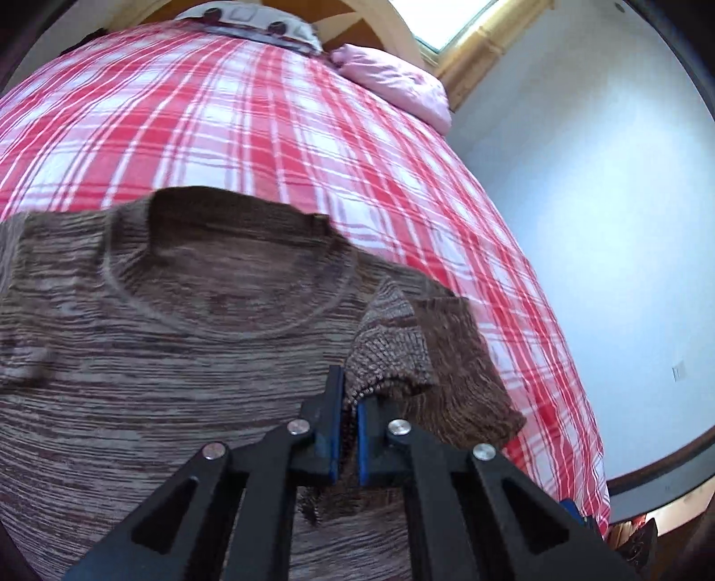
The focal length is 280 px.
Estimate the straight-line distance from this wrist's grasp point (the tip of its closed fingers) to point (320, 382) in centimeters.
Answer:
5.2

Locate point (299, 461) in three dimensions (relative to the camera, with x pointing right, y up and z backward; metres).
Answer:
(-0.014, -0.043, -0.067)

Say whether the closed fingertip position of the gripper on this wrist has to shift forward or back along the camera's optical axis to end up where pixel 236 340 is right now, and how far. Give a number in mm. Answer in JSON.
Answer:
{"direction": "forward", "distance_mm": 29}

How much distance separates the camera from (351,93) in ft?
2.057

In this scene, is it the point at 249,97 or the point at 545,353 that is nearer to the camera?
the point at 249,97

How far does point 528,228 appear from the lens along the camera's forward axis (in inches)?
52.65

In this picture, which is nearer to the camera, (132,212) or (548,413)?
(132,212)

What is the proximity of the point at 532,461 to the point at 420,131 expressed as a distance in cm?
92.1

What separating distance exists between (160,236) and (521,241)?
5.626 ft

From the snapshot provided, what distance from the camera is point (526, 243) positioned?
4.417ft

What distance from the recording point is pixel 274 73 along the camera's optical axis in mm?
465

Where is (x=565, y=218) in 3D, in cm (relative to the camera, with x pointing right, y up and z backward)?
(116.8, 46.4, -109.9)

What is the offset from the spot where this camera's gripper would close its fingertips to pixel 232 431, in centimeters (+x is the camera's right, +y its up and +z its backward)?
(-6.5, -3.6, -0.2)

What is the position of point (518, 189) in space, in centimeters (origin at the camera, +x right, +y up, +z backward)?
(106.5, 72.5, -139.7)

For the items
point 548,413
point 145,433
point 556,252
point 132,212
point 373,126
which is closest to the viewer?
point 145,433

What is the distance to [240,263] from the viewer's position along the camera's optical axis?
0.615 ft

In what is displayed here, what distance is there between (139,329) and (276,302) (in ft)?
0.314

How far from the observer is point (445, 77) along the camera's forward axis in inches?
42.72

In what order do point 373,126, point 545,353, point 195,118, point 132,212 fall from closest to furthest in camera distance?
1. point 132,212
2. point 195,118
3. point 545,353
4. point 373,126

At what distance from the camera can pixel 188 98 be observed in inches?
10.29

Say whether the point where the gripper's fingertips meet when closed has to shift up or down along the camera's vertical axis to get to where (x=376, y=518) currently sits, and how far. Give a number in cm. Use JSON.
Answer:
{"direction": "down", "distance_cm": 10.6}

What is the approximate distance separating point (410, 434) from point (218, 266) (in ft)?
0.534

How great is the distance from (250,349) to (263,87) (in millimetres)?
509

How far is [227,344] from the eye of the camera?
15.6 centimetres

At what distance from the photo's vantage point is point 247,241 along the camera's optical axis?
20.0 cm

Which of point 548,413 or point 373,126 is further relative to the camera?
point 373,126
